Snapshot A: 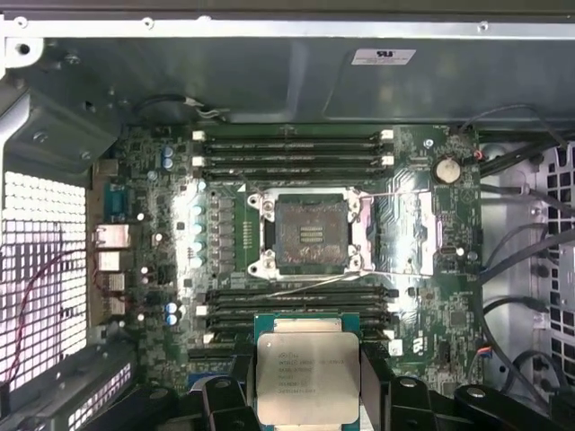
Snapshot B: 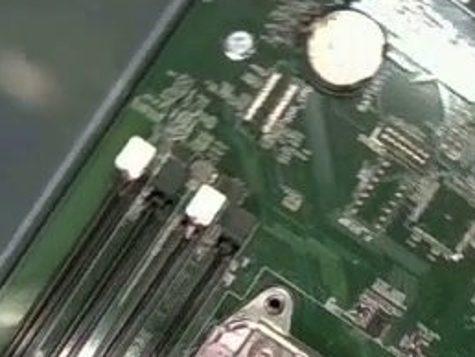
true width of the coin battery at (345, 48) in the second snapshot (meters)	0.020
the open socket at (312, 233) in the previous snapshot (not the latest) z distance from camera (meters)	0.291
